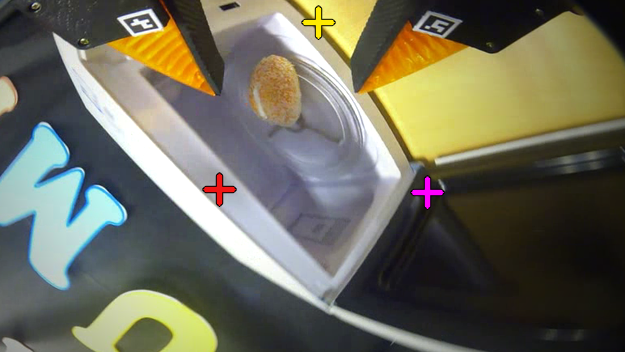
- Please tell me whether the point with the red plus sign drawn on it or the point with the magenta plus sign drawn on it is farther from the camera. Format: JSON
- {"answer": "point with the magenta plus sign drawn on it"}
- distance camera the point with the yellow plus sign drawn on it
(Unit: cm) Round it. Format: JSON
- {"answer_cm": 27}
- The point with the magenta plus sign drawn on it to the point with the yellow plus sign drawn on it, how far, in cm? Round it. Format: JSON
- {"answer_cm": 28}
